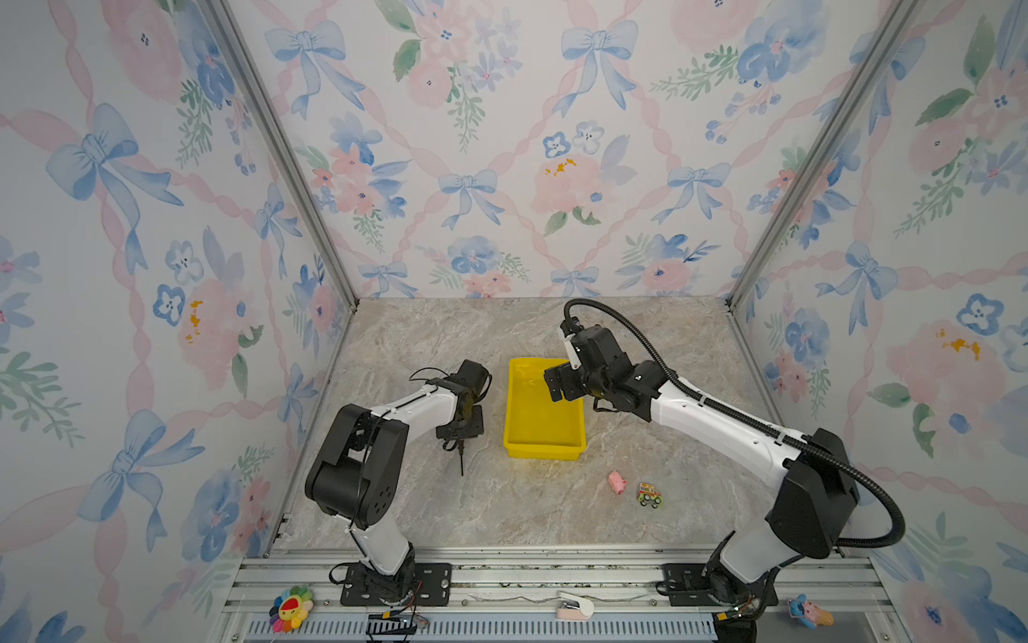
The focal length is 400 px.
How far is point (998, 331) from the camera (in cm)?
56.2
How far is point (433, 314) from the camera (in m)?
1.198
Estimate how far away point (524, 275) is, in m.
1.195
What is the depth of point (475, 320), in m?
1.178
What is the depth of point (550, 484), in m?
0.881
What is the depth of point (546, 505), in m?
0.853
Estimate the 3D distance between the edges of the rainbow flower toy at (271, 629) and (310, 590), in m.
0.078
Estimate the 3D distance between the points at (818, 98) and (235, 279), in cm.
121.7
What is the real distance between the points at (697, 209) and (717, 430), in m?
0.718
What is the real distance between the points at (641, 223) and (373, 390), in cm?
82.1
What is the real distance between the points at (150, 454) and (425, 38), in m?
0.829
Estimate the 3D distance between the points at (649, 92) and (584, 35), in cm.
17.4
